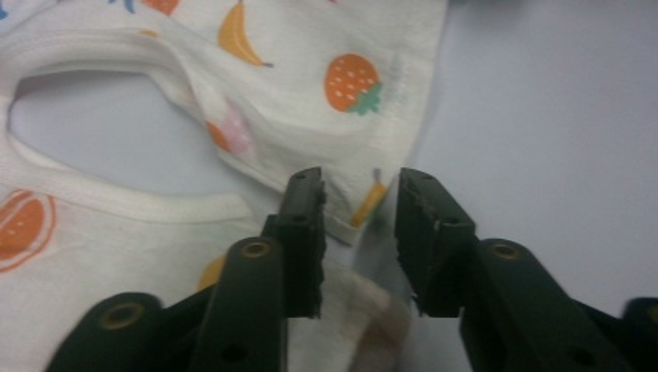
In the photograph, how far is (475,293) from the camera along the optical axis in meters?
0.07

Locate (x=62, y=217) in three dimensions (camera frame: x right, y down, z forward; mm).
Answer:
(-84, 10, 106)

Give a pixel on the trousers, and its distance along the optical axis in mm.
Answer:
(311, 117), 129 mm

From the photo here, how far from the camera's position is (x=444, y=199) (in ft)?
0.25

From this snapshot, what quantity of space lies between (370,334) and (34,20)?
0.545 feet

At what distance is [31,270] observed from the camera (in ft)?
0.30

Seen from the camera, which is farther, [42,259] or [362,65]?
[362,65]

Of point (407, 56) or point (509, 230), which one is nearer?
point (509, 230)

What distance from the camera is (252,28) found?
0.16 meters

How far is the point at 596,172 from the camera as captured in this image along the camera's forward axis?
117 mm

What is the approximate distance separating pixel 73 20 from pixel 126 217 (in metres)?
0.09

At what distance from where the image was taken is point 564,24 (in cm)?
15.0

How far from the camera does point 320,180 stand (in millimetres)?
92

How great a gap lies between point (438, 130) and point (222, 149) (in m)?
0.08

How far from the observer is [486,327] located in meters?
0.06

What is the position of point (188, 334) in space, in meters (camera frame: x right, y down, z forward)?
(-0.026, 0.028, 0.062)

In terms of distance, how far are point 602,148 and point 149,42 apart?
0.18m

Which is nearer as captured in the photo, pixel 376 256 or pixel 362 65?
pixel 376 256
